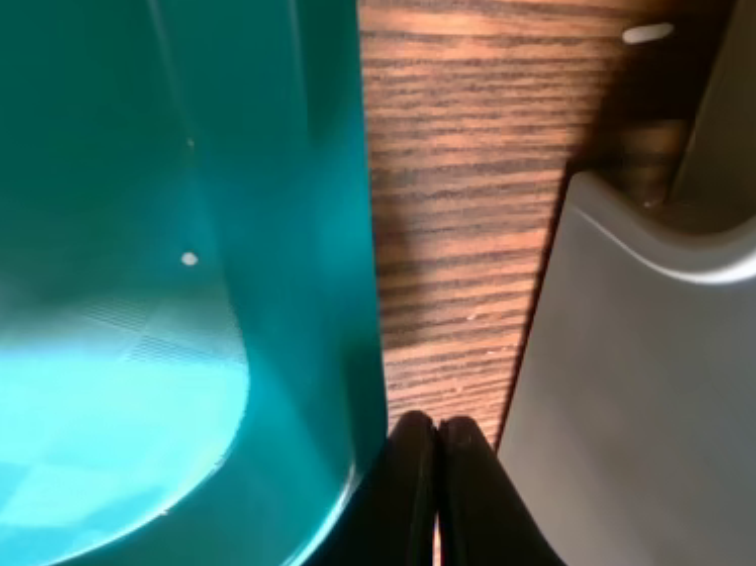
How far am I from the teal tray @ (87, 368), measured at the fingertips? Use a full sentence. The teal tray is located 47 mm from the end effector's fingertips.
